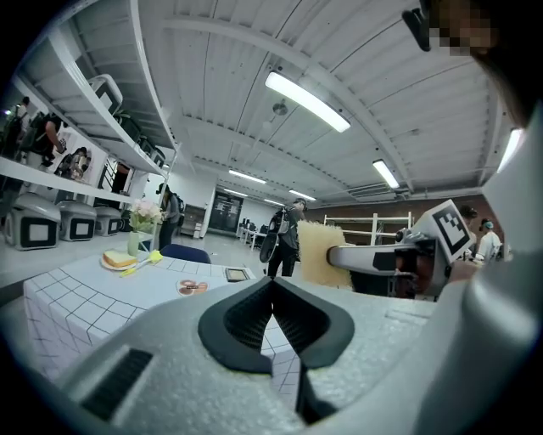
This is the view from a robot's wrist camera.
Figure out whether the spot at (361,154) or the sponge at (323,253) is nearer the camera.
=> sponge at (323,253)
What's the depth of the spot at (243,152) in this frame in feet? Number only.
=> 10.9
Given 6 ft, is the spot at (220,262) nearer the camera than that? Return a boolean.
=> False
